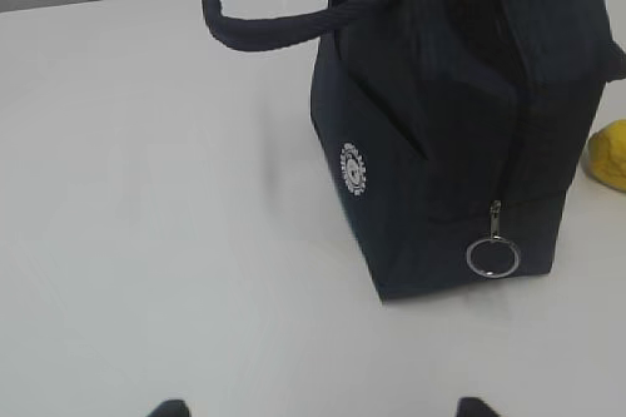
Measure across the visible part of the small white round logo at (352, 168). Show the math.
Real span ≈ 3.7 cm
Opposite edges: (350, 142), (356, 196)
Apparent span = √((356 − 350)² + (196 − 142)²) = 54 px
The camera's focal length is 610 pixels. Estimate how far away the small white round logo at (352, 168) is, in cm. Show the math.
Distance = focal length × real span ÷ apparent span = 610 × 3.7 ÷ 54 = 41.8 cm
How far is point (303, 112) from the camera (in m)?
0.544
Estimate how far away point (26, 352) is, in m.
0.410
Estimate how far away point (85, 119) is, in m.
0.548
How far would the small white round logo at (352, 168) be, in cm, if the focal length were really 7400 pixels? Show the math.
Distance = focal length × real span ÷ apparent span = 7400 × 3.7 ÷ 54 = 507.0 cm
